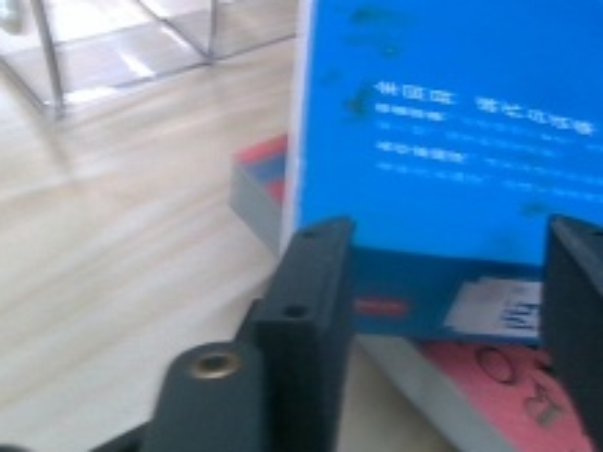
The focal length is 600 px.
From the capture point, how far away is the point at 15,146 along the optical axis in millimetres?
250

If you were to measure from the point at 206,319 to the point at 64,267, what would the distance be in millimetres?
52

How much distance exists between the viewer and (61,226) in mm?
229

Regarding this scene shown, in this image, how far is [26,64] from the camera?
11.10 inches

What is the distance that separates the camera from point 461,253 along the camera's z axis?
0.10m

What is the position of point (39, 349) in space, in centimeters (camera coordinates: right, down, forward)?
(-8.0, 3.8, 19.8)

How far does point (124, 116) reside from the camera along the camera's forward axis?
26.9cm

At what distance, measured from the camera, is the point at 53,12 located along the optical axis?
0.31m

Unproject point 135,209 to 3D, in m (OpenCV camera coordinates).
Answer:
(-0.061, -0.006, 0.237)

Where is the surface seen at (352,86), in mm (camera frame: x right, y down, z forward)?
(12, -31, 133)

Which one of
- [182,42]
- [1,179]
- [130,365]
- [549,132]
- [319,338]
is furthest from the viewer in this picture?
[182,42]

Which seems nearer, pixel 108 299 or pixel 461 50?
pixel 461 50

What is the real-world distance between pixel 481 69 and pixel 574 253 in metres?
0.08

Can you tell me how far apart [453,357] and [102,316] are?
0.12 metres

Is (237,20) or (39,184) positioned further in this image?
(237,20)

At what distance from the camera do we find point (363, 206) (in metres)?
0.11

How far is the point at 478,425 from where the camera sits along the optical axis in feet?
0.46

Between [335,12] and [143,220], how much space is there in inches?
4.62

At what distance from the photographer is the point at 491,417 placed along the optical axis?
138 millimetres

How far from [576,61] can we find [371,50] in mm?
62

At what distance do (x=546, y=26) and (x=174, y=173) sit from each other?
0.15 metres

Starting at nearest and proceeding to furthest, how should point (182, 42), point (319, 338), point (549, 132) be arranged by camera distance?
point (319, 338)
point (549, 132)
point (182, 42)

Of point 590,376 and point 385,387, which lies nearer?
point 590,376
